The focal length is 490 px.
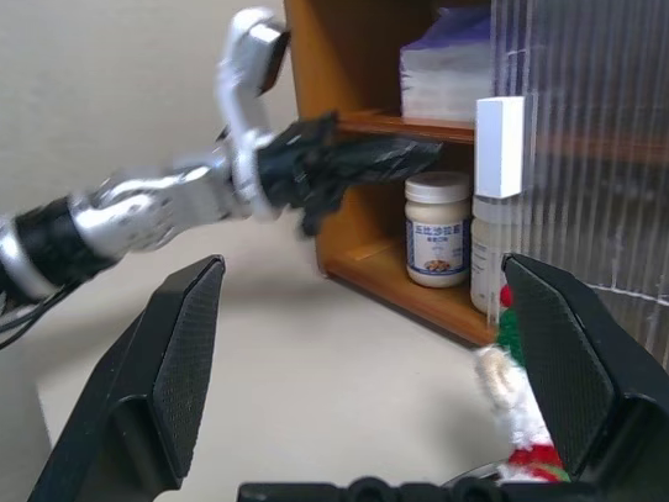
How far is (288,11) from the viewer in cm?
41.6

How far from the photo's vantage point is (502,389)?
222 millimetres

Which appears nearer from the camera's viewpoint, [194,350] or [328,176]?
[194,350]

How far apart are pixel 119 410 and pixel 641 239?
0.907 ft

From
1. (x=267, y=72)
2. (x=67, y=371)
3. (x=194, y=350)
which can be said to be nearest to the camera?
(x=194, y=350)

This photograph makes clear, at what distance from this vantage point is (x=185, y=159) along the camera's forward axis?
336 millimetres

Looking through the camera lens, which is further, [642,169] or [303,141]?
[303,141]

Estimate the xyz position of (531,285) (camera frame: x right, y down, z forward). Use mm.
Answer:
(39, 7, 97)

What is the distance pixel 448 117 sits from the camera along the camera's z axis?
372mm

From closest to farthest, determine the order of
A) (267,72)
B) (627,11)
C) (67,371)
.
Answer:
(627,11), (267,72), (67,371)

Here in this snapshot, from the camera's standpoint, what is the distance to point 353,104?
0.468 m

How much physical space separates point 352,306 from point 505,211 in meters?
0.189

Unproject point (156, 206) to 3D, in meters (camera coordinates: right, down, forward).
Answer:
(-0.121, -0.030, 0.325)

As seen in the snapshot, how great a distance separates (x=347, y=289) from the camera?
1.623ft

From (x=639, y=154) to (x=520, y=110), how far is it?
0.070 metres

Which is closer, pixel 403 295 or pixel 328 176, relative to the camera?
pixel 328 176

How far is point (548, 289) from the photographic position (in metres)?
0.089

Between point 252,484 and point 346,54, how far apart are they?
443mm

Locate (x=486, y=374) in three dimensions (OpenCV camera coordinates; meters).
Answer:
(0.070, 0.056, 0.224)

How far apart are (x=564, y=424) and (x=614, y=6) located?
9.33 inches

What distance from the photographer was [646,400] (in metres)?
0.066

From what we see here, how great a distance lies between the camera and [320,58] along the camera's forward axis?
17.18 inches

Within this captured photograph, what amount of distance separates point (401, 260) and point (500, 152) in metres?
0.218
